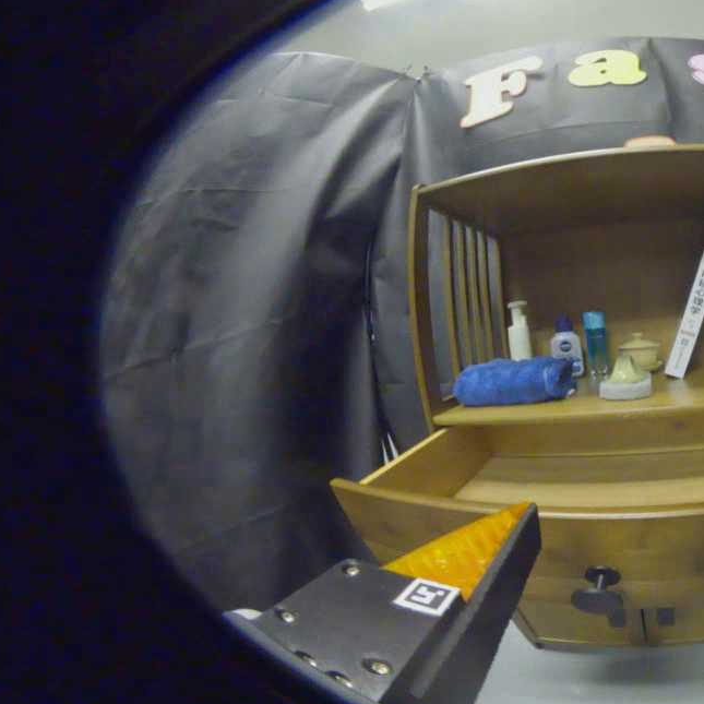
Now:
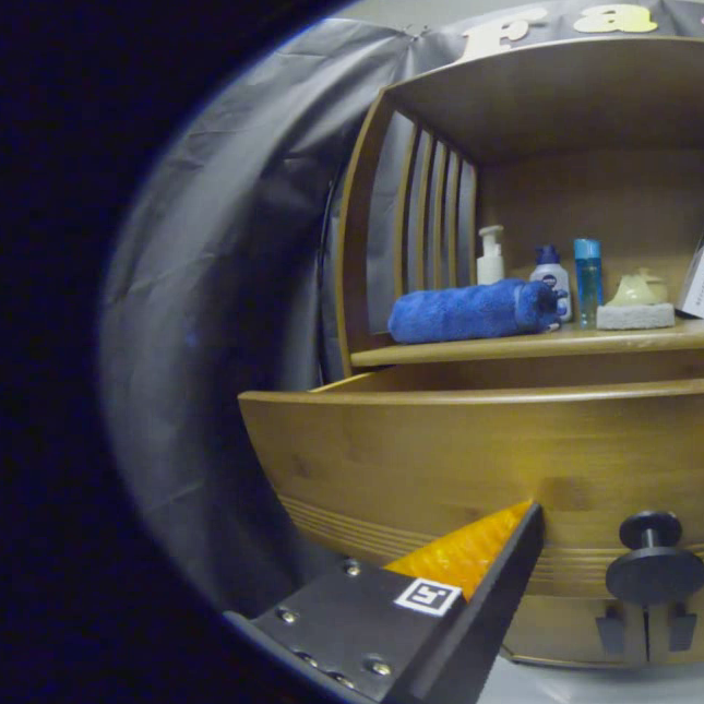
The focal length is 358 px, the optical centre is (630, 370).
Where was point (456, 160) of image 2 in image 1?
[482, 239]
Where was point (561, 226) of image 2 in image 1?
[572, 293]
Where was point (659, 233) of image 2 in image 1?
[651, 298]
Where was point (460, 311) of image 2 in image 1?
[507, 387]
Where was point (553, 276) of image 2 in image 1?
[569, 342]
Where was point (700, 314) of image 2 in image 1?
[678, 375]
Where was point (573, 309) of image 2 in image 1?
[585, 367]
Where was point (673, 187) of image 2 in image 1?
[663, 256]
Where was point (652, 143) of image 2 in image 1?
[643, 218]
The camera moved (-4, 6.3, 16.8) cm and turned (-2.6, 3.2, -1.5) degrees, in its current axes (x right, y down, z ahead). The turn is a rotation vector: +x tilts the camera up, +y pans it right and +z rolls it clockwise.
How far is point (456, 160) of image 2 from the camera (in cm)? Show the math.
Same point in image 1: (482, 239)
Lens distortion: too large to triangulate
Depth by eye ≈ 44.4 cm
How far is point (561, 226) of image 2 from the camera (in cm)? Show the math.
Same point in image 1: (572, 293)
Lens distortion: too large to triangulate
Depth by eye ≈ 57.9 cm
